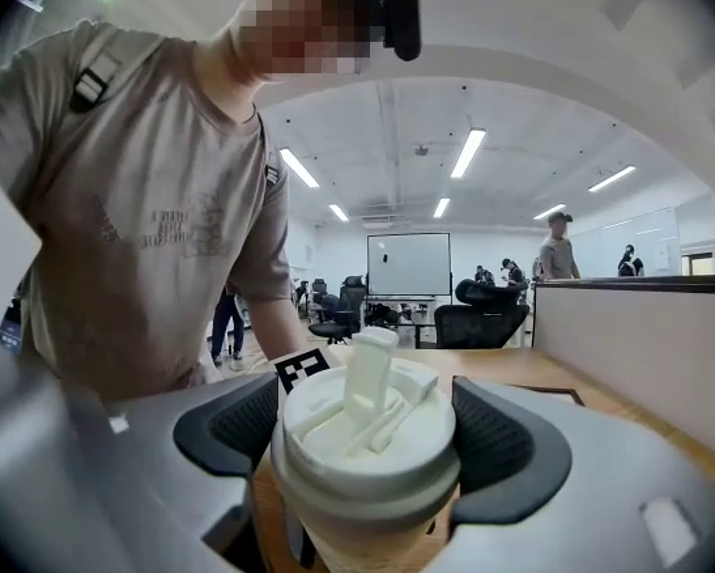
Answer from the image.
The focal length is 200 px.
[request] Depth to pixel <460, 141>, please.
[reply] Along the camera's viewing axis, pixel <460, 141> is 2.94 m out.
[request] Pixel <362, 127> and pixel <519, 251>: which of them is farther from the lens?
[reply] Of pixel <362, 127> and pixel <519, 251>, the one sitting further away is pixel <519, 251>.
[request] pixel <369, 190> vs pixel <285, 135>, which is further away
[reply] Of pixel <369, 190> and pixel <285, 135>, the more distant from the viewpoint is pixel <369, 190>.
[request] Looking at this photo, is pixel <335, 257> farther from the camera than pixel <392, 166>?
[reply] Yes
